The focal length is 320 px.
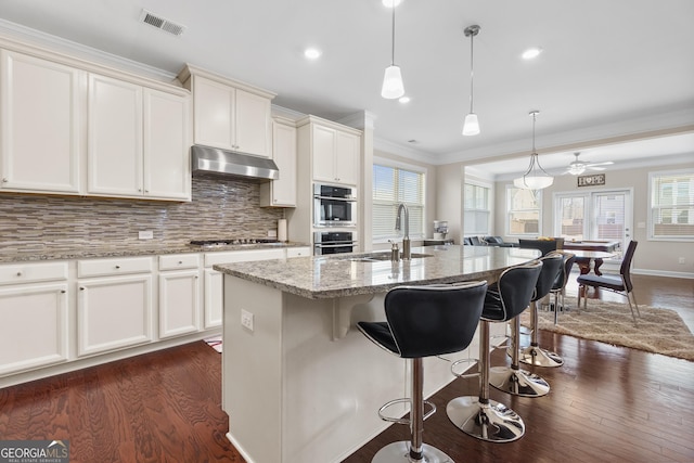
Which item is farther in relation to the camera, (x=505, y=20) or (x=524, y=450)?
(x=505, y=20)

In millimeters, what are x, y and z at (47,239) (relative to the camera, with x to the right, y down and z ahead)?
(-2517, 64, 2656)

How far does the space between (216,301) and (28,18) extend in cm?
270

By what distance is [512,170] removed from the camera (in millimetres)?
8672

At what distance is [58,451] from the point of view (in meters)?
1.59

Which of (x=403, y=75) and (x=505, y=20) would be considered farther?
(x=403, y=75)

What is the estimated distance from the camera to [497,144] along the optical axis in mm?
6141

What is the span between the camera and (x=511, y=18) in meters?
2.47

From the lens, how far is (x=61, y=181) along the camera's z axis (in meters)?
2.47

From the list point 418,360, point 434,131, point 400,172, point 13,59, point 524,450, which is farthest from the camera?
point 400,172

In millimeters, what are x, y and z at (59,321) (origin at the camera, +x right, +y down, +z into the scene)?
(-2120, 663, 2330)

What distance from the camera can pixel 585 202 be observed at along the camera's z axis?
7906mm

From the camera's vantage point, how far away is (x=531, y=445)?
1647 millimetres

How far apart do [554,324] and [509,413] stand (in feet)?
7.00

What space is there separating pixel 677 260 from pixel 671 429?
7265 millimetres

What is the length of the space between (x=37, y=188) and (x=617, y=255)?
7.01 metres

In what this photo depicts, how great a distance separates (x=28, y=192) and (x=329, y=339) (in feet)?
8.57

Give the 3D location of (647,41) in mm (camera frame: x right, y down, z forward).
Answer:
(2626, -1656, 2762)

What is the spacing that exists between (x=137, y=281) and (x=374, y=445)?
2.28m

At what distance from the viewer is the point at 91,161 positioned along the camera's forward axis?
2.60m

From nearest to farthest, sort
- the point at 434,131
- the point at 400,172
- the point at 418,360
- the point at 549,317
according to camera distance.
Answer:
the point at 418,360 → the point at 549,317 → the point at 434,131 → the point at 400,172

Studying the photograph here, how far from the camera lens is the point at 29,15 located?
2.39m
